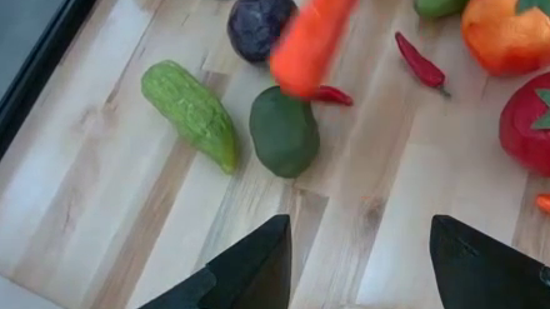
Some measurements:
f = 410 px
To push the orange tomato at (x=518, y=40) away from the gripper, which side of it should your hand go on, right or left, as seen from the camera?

left

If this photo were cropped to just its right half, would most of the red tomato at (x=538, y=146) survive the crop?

yes

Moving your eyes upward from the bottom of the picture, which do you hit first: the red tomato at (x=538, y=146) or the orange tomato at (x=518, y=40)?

the red tomato

